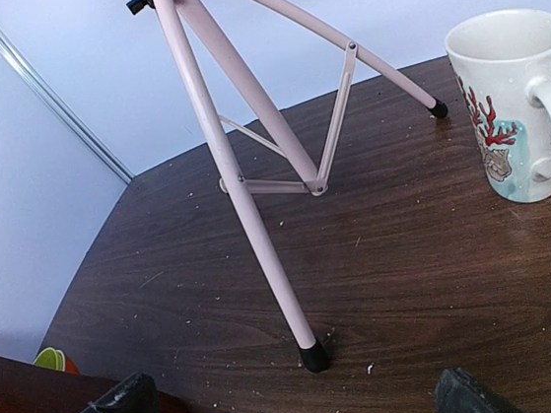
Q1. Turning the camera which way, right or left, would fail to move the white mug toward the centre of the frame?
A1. left

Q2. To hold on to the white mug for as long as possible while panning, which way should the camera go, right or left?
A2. right

